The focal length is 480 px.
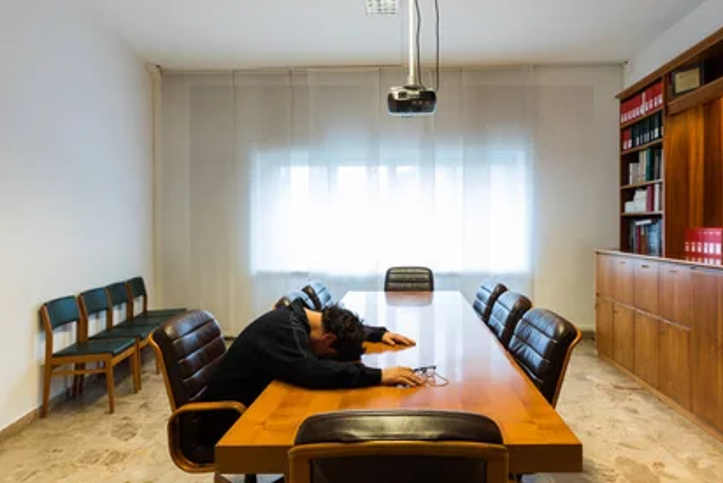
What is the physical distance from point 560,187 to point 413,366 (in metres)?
4.07

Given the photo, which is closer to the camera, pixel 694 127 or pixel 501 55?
pixel 694 127

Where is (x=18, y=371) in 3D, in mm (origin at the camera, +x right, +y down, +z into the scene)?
(-2294, 871, 3554)

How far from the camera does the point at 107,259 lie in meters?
4.74

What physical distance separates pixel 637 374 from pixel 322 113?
415 cm

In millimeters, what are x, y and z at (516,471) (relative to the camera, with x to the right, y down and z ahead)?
(408, 598, 1244)

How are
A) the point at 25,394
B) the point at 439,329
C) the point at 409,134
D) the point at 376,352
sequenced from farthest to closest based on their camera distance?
the point at 409,134
the point at 25,394
the point at 439,329
the point at 376,352

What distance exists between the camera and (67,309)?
392 cm

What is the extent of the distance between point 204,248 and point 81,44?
2.40 m

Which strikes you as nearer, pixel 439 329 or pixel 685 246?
pixel 439 329

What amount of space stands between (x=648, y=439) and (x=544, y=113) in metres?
3.60

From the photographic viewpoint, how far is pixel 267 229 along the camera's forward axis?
570 cm

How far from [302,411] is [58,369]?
10.8ft

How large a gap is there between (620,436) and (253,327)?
2.51 meters

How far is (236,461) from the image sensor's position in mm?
1313

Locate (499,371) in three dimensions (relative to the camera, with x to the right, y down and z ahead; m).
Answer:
(0.55, 0.51, 1.87)

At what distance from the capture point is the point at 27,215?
3.63 m

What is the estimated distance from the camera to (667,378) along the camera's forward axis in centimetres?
344

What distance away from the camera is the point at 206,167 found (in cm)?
581

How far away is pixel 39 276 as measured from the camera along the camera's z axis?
3.76 m

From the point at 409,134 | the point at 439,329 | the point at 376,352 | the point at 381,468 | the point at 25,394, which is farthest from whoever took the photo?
the point at 409,134

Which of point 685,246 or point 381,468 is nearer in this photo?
point 381,468

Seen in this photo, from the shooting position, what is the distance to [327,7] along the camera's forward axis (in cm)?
407
